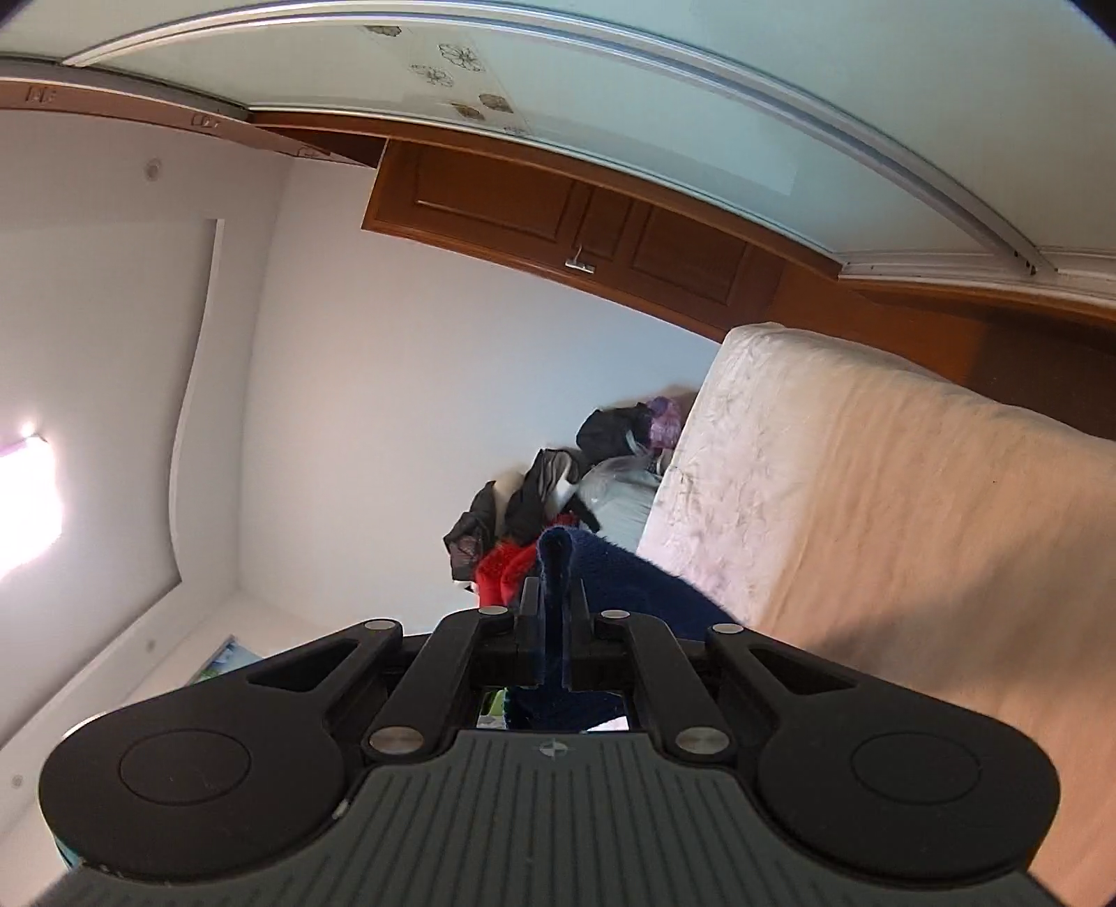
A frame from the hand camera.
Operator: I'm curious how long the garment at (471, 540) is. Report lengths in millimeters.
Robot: The longest measurement of the garment at (471, 540) is around 396 millimeters.
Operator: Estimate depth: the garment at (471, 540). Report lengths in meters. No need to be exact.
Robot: From where the picture was taken, the garment at (471, 540) is about 2.32 meters away.
